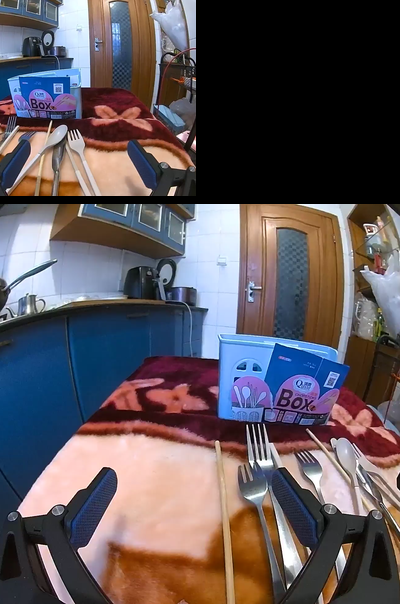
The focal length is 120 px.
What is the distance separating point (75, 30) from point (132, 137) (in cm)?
167.6

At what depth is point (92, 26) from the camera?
1.368 meters

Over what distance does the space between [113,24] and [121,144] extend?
1.532m

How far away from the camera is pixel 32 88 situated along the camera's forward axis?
0.228 m

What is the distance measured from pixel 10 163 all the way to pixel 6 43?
1.537 meters

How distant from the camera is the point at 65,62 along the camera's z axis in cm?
145.9

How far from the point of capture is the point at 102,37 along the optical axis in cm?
138.9

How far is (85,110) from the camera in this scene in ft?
1.108

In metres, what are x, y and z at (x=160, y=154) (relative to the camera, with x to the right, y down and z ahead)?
(0.110, 0.090, 0.161)

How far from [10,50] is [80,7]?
3.700 ft

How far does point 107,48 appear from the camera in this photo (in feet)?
4.660

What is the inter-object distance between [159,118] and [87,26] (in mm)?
1478

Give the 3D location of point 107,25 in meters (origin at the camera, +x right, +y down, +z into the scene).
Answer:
(0.160, -0.941, 1.322)

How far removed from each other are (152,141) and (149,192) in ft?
0.364

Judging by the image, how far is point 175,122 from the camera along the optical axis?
1.237 feet

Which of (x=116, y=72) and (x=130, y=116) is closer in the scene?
(x=130, y=116)

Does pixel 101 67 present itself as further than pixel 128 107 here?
Yes

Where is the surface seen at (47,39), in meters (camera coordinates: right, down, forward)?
(-0.688, -0.853, 1.429)

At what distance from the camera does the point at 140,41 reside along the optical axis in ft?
4.244

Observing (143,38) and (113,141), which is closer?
(113,141)

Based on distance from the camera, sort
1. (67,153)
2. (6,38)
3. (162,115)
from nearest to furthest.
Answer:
(67,153) < (162,115) < (6,38)

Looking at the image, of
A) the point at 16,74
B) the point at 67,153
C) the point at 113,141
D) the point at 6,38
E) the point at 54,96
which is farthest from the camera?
the point at 6,38

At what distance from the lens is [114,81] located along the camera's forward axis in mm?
1531
